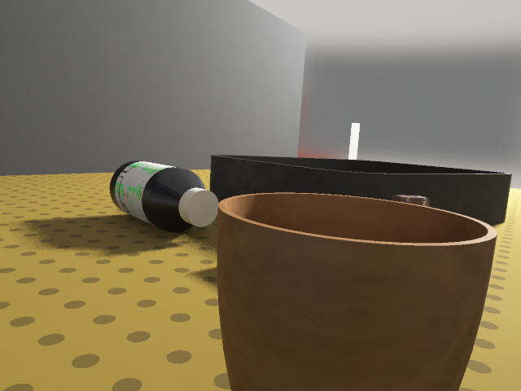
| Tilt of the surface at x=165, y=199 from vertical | 9° |
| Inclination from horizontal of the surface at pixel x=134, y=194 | 85° |
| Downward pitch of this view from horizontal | 8° |
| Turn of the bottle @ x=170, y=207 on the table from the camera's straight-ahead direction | 41° |
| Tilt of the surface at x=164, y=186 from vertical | 33° |
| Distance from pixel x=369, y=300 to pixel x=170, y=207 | 26.2 cm |
